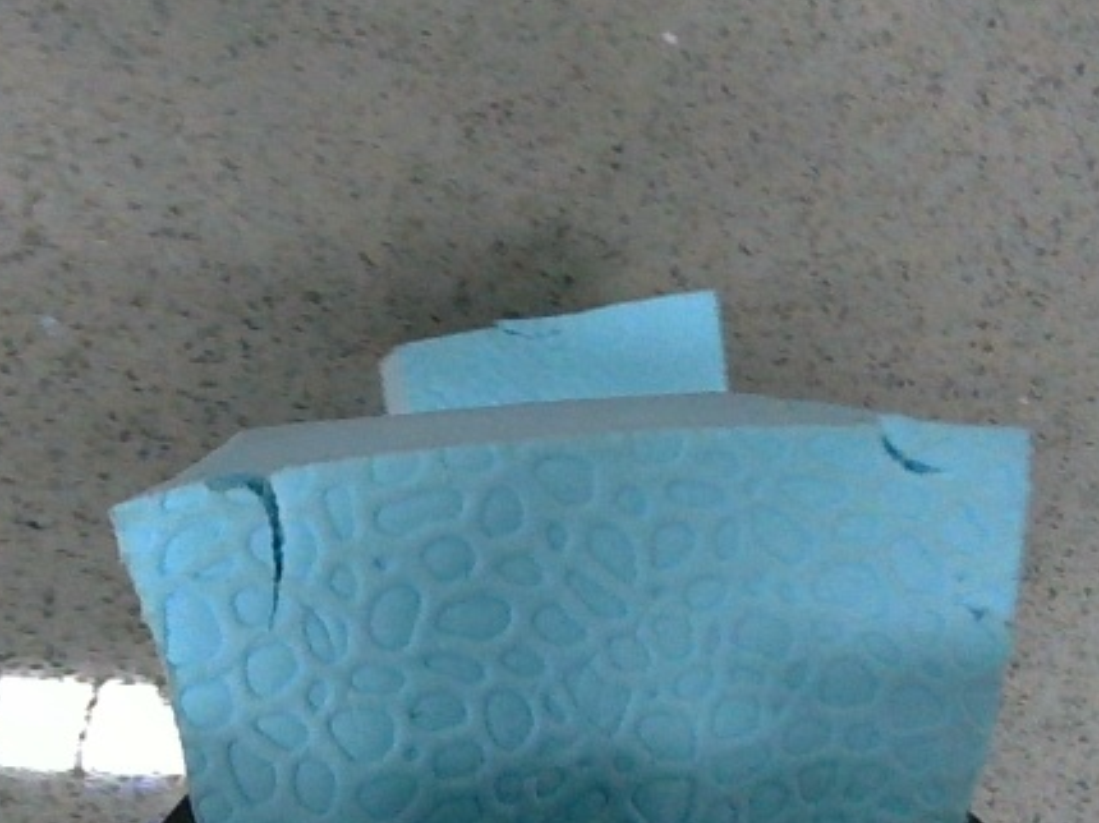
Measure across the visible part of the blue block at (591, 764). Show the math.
Physical span ≈ 5.4 cm
Opposite edges: (187, 764), (980, 764)
Span in pixels = 980 - 187 = 793 px
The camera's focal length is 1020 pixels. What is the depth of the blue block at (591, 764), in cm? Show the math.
Depth = focal length · physical span / span in pixels = 1020 · 5.4 / 793 = 6.9 cm
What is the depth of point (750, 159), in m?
0.240
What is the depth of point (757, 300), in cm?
24.3
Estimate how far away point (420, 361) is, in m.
0.174
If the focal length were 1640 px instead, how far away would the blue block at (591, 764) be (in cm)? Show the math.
Depth = focal length · physical span / span in pixels = 1640 · 5.4 / 793 = 11.2 cm
